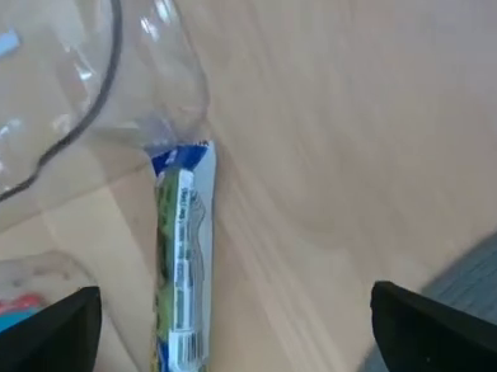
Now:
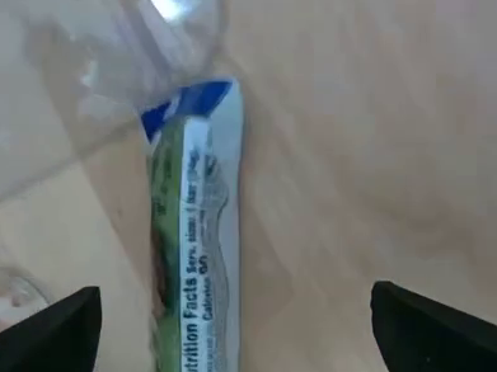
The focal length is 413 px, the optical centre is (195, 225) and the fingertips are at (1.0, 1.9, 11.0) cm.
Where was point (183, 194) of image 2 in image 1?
[177, 213]
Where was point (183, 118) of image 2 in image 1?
[178, 169]
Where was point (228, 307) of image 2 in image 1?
[203, 281]
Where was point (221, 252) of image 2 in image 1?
[200, 247]
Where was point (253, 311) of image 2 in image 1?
[220, 286]
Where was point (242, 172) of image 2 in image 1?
[214, 198]
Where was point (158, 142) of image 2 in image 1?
[163, 178]
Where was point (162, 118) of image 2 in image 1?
[165, 162]
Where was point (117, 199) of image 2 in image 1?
[133, 210]
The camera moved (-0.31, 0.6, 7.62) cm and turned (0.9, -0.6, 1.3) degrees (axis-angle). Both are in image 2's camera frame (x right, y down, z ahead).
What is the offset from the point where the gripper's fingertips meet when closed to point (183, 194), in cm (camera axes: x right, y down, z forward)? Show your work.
In image 1: (177, 213)
Lens distortion: small
With the camera's turn undone = (177, 213) rotated by (-0.9, 0.6, -1.3) degrees = (181, 220)
Shift in y = 220 - 194 = 26 px
Pixels from centre = 220 - 225 = -5 px
Depth = (focal length * move down - pixels from centre * move ahead) / shift = (413 * 0.6 - (-5) * 7.62) / 26 = (247.8 - (-38.1)) / 26 = 285.9 / 26 = 11.0 cm
Right of the camera = (x - centre x) * depth / focal length = (183 - 195) * 11.0 / 413 = -0.3 cm
Down from the camera = (y - centre y) * depth / focal length = (194 - 225) * 11.0 / 413 = -0.8 cm
Offset = (right, down, depth) - fingertips = (-0.3, -0.8, 11.0) - (1.0, 1.9, 11.0) = (-1.3, -2.7, 0.0) cm
Between the fingers? no
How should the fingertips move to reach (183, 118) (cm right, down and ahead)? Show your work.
In image 1: (178, 169)
Lens distortion: small
With the camera's turn undone = (178, 169) rotated by (-0.9, 0.6, -1.3) degrees = (181, 176)
Shift in y = 176 - 118 = 58 px
Pixels from centre = 176 - 225 = -49 px
Depth = (focal length * move down - pixels from centre * move ahead) / shift = (413 * 0.6 - (-49) * 7.62) / 58 = (247.8 - (-373.38)) / 58 = 621.18 / 58 = 10.7 cm
Right of the camera = (x - centre x) * depth / focal length = (183 - 195) * 10.7 / 413 = -0.3 cm
Down from the camera = (y - centre y) * depth / focal length = (118 - 225) * 10.7 / 413 = -2.8 cm
Offset = (right, down, depth) - fingertips = (-0.3, -2.8, 10.7) - (1.0, 1.9, 11.0) = (-1.3, -4.7, -0.3) cm
Between the fingers? no
